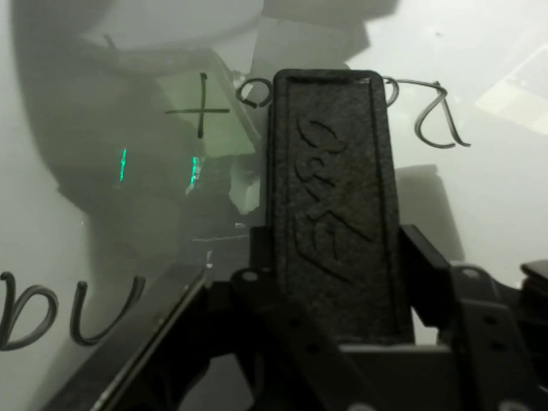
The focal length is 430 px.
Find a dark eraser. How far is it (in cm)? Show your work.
Position in the image: (333, 205)
Edge pixels: (267, 215), (397, 200)
Apparent size = sqrt((397 - 267)**2 + (215 - 200)**2) = 131 px
Physical size ~ 4.8 cm
Depth = focal length * physical size / apparent size = 430 * 4.8 / 131 = 15.8 cm
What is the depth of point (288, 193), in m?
0.16
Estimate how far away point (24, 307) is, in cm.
18.5
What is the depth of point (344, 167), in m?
0.16
